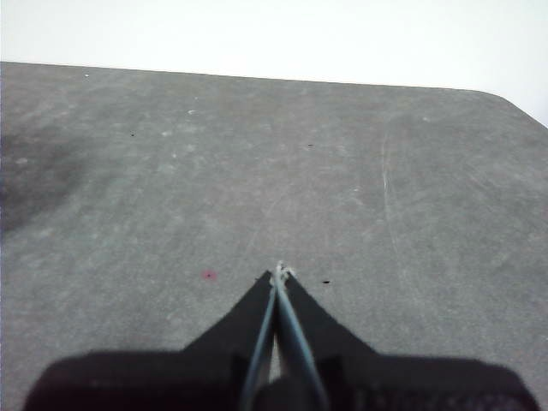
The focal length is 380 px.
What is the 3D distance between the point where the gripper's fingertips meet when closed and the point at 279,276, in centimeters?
1.4

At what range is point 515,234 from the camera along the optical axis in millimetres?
368

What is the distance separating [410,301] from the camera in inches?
11.31

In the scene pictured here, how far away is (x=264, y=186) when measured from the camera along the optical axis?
41.1 centimetres

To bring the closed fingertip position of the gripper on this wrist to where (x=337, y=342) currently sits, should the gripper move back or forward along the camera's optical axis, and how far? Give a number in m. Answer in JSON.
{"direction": "back", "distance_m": 0.049}

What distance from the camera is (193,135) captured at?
502 millimetres

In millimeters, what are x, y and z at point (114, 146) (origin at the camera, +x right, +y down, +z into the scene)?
(-198, -68, 461)

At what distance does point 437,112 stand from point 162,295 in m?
0.547

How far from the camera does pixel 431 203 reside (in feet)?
1.321

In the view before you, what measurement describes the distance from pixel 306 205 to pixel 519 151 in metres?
0.339

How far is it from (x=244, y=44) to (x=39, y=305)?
0.574 m

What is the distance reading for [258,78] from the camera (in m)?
0.738

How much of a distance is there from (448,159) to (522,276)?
209mm

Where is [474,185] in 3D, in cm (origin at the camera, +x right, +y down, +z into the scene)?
(22.0, -2.1, 44.0)

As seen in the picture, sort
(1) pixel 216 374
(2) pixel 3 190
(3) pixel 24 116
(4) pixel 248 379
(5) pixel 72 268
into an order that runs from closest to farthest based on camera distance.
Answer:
(1) pixel 216 374
(4) pixel 248 379
(5) pixel 72 268
(2) pixel 3 190
(3) pixel 24 116

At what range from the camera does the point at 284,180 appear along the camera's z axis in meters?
0.424

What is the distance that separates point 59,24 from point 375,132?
0.585 metres

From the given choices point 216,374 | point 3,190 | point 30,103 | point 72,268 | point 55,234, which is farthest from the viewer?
point 30,103

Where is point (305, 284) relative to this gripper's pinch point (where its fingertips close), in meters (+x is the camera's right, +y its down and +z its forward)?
(0.019, 0.036, 0.161)

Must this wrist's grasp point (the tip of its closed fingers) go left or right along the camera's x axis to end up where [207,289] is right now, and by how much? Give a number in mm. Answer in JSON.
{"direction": "left", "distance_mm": 54}

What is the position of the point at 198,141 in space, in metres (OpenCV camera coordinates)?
(-0.105, -0.079, 0.488)

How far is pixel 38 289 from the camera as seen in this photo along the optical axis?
272 mm

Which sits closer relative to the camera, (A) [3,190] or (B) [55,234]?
(B) [55,234]

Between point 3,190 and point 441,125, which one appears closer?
point 3,190

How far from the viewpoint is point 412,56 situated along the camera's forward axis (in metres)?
0.708

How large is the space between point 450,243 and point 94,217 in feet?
1.049

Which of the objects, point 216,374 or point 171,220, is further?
point 171,220
